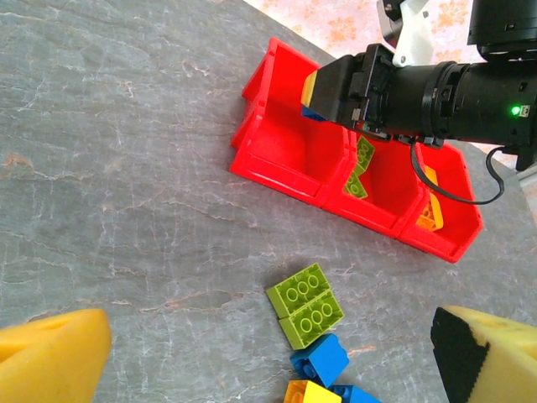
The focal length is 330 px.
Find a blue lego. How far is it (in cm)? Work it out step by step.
Location: (320, 363)
Edges: (300, 377), (344, 349)
Size in pixels = √((344 − 300)² + (377 − 349)²) = 52 px
Actual size ≈ 5.0 cm
Distance from the camera = focal length × actual size ÷ size in pixels = 330 × 5.0 ÷ 52 = 31.7 cm
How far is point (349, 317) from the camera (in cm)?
37.8
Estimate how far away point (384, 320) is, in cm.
40.2
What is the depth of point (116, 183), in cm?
31.2
